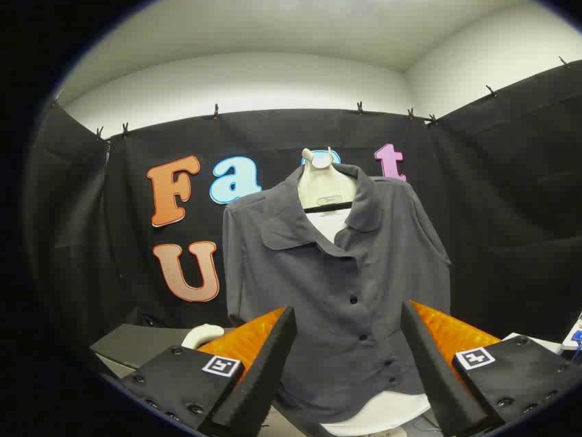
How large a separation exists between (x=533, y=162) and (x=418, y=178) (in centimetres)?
72.3

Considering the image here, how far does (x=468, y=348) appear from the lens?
62 millimetres

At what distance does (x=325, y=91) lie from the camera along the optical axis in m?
1.534

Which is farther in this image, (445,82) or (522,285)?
(445,82)

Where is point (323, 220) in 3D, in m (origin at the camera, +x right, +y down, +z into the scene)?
(0.058, 0.004, 0.408)

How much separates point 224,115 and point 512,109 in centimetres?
164.3

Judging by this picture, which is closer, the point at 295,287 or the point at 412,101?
the point at 295,287

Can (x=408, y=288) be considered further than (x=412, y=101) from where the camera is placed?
No

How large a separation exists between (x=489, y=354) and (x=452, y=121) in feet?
5.449

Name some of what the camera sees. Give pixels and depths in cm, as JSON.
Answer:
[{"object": "white mannequin torso", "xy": [324, 184], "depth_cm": 43.7}]

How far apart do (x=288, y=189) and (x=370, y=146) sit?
97.7cm

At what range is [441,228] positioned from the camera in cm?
110.5

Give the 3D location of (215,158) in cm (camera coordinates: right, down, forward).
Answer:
(-40.3, -34.5, 108.1)

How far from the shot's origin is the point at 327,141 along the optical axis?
1155mm

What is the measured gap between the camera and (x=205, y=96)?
1.391m

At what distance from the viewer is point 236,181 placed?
3.487 feet

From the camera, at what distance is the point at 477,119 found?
2.898ft

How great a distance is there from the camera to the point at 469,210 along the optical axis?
40.61 inches
